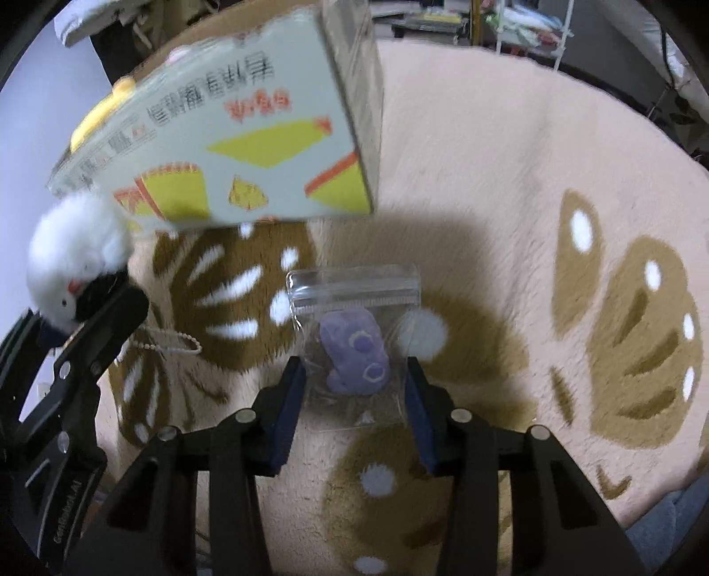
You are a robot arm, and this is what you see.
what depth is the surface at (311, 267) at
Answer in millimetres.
155 millimetres.

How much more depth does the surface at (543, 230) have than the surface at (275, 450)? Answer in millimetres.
63 millimetres.

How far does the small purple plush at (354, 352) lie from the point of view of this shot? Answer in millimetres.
127 millimetres.

